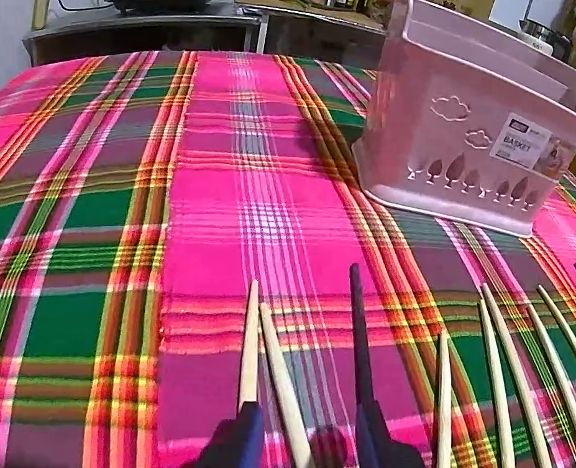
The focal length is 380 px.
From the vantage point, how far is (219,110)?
1.094 feet

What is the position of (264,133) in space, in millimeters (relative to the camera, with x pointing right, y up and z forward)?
(-19, 82, 306)

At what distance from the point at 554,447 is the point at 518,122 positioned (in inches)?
7.50

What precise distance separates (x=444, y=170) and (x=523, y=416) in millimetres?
159

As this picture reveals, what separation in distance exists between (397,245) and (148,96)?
0.28 metres

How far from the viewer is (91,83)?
38.1cm

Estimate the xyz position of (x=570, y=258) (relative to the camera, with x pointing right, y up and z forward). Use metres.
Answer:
(0.232, -0.008, 0.254)

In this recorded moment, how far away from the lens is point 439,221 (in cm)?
25.0

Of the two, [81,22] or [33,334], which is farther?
[81,22]

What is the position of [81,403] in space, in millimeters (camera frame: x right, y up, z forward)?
(-79, -59, 118)

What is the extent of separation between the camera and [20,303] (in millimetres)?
147

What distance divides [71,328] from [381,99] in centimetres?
23.3

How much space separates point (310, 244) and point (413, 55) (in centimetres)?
12.6

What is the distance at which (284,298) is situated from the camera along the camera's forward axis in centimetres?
17.4

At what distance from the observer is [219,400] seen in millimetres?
129

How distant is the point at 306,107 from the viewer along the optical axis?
1.217 feet

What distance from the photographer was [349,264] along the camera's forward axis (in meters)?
0.20

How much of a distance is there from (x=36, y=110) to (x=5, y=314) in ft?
0.90

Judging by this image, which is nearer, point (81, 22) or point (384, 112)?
point (384, 112)

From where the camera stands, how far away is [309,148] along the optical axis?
296mm

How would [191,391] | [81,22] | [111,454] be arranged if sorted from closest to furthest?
[111,454]
[191,391]
[81,22]

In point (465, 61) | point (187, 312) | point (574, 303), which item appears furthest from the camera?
point (574, 303)

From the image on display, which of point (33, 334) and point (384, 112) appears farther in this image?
point (384, 112)
